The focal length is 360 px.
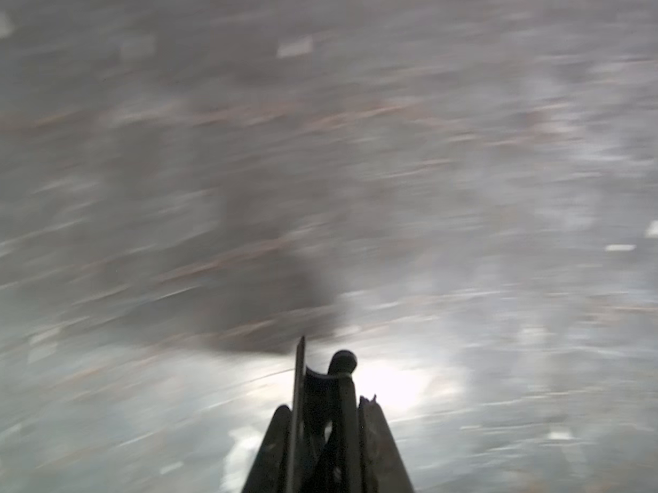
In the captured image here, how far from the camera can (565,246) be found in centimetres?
11.6

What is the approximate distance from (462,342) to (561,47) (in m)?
0.088

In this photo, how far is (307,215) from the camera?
0.341 feet

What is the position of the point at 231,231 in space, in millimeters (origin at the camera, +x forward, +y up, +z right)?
(103, 4, -28)

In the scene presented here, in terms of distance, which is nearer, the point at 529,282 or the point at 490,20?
the point at 490,20

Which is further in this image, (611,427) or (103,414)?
(611,427)

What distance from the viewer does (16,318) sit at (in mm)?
102

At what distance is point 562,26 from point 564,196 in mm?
46

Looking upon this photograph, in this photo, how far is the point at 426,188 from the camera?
10.6 centimetres

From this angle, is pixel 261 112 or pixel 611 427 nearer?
pixel 261 112

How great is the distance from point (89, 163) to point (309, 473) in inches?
3.54

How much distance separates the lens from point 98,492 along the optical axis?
0.118 meters

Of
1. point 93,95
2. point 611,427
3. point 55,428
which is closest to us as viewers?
point 93,95

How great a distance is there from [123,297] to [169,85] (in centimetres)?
5.7

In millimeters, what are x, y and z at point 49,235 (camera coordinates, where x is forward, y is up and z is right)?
(98, 3, -76)

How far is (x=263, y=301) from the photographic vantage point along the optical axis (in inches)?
4.29

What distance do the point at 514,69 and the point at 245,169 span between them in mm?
81

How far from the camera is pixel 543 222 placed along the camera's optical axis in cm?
11.3

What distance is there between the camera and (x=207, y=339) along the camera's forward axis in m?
0.110

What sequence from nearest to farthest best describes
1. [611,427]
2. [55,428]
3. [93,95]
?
[93,95]
[55,428]
[611,427]

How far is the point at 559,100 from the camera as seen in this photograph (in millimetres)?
104

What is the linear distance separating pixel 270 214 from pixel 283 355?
4.2 centimetres

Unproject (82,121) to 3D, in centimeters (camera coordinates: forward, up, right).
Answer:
(9.2, 3.1, -6.4)
